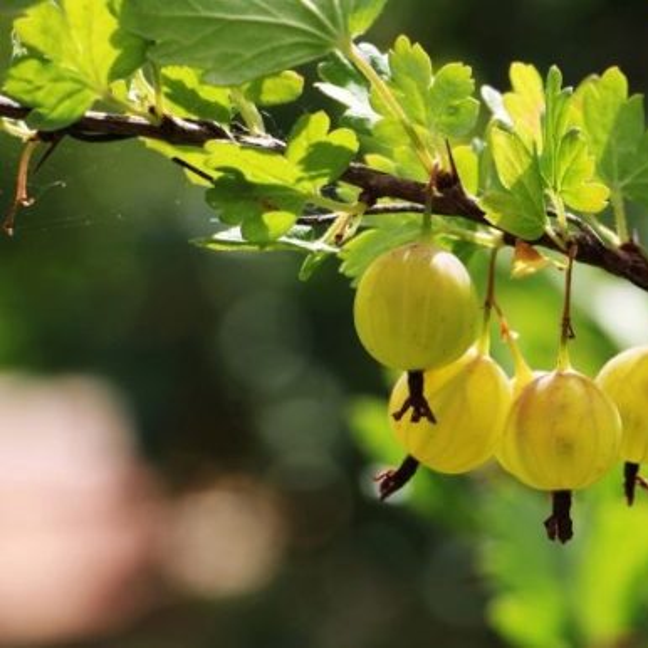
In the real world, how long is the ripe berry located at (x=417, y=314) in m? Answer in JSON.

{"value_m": 0.024}

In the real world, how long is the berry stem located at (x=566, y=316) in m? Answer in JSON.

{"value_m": 0.018}

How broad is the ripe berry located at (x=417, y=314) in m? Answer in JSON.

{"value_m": 0.016}

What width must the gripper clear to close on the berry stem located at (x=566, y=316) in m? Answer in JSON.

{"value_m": 0.001}

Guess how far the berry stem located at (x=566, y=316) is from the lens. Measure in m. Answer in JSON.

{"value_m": 0.357}

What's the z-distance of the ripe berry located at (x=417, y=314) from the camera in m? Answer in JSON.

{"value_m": 0.338}

